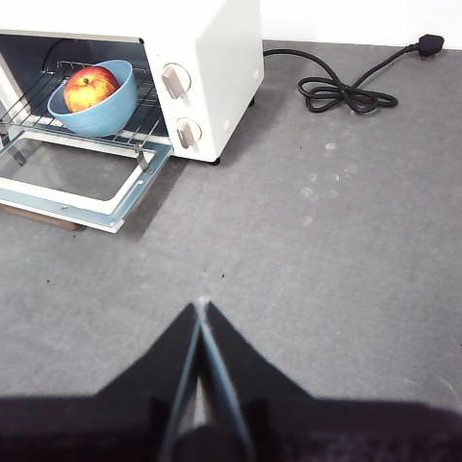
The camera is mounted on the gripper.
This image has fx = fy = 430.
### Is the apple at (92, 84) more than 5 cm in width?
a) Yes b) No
a

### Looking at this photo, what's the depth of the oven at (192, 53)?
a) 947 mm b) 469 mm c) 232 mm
b

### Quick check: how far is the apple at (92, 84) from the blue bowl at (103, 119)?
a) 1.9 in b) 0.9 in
a

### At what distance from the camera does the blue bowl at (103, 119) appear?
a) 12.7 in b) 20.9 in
b

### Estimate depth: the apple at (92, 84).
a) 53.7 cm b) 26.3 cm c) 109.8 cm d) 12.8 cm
a

